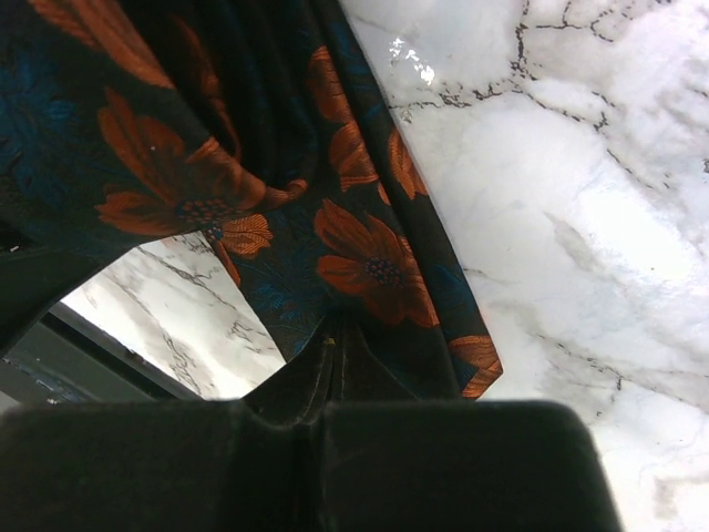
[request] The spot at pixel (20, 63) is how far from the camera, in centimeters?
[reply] 6 cm
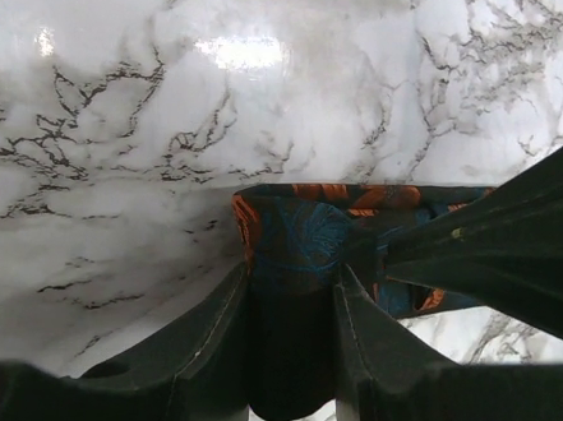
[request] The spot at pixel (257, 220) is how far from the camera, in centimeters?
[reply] 12 cm
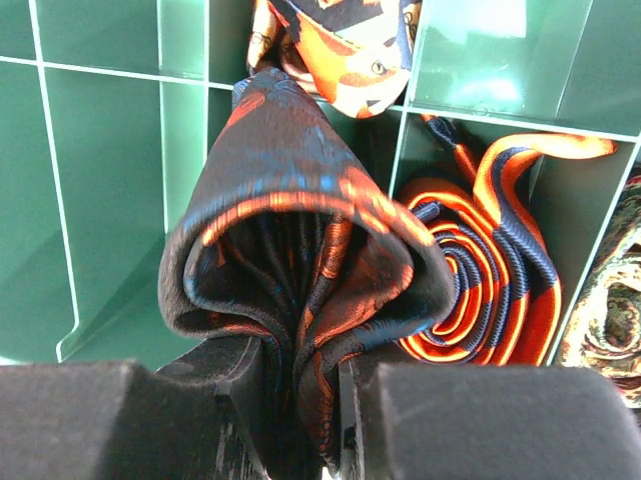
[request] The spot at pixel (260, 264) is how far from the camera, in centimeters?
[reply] 10 cm
